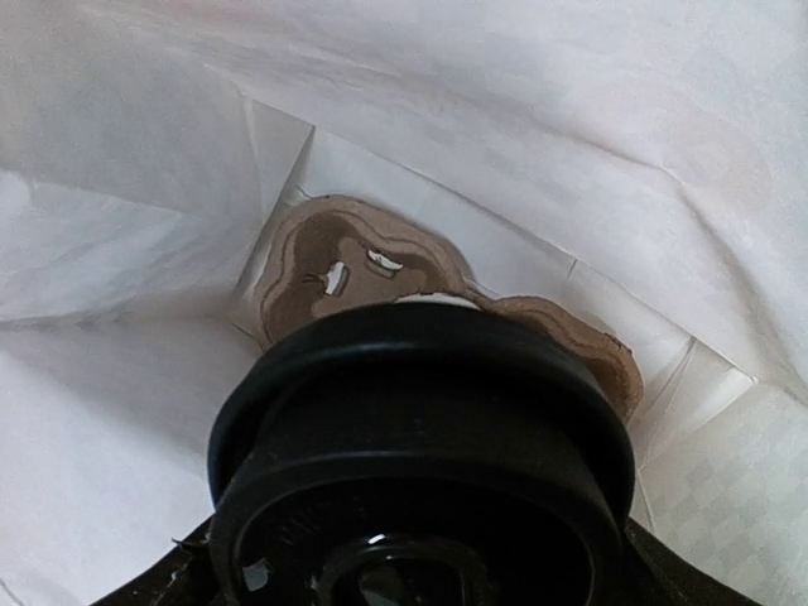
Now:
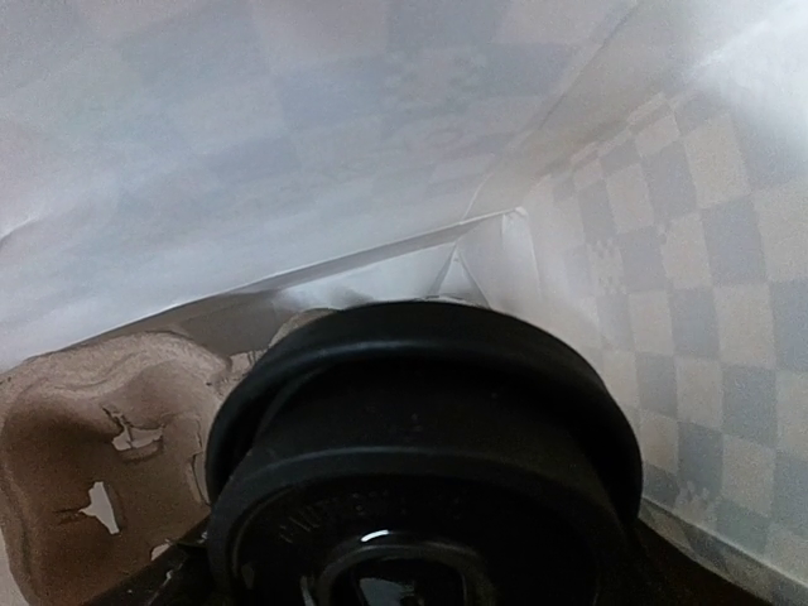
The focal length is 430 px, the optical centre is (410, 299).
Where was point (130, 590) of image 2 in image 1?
on the gripper
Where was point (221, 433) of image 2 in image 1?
on the gripper
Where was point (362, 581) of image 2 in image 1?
on the gripper
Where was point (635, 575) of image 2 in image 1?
on the gripper
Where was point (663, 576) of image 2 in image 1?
on the gripper
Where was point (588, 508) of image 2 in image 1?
on the gripper
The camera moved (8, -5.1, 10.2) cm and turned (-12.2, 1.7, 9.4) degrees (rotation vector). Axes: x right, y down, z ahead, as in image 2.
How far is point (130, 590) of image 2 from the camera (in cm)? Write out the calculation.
Same point in image 1: it moves with the camera, so can't triangulate
Estimated depth ~ 5.0 cm
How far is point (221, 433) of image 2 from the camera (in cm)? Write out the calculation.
Same point in image 1: it moves with the camera, so can't triangulate
Estimated depth ~ 7.2 cm
